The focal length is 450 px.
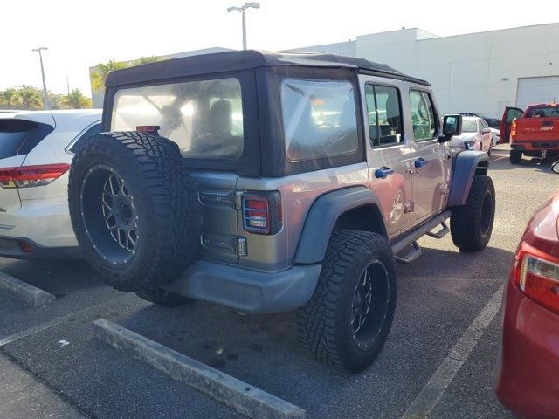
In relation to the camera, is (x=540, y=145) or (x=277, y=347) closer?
(x=277, y=347)

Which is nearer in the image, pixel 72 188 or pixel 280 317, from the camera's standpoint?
pixel 72 188

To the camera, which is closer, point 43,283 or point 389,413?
point 389,413

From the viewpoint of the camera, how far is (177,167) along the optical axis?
2.48 metres

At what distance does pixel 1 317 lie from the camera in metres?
3.80

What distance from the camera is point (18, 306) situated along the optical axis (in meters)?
4.00

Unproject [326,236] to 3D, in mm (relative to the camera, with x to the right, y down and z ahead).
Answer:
(269, 158, 2564)

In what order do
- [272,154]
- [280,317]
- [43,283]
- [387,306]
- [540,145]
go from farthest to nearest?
[540,145] → [43,283] → [280,317] → [387,306] → [272,154]

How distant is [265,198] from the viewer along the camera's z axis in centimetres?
235

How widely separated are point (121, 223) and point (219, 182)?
654 mm

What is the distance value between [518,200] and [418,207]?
4922mm

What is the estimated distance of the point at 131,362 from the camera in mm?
3035

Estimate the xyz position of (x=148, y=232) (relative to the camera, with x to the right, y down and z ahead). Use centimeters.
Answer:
(-69, 12, 235)

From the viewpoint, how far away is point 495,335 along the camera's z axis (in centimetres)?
325

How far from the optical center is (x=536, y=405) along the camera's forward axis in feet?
5.74

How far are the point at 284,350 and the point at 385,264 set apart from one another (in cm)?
95

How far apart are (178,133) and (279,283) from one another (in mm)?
1254

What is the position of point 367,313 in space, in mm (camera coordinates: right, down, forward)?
(593, 705, 3012)

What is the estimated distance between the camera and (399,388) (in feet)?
8.82

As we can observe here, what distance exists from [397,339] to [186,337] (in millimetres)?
1580

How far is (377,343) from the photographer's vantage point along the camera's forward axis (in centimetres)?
292

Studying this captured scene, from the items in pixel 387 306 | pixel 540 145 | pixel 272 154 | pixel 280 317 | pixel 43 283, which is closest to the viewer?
pixel 272 154

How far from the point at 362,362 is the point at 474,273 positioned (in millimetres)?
2308
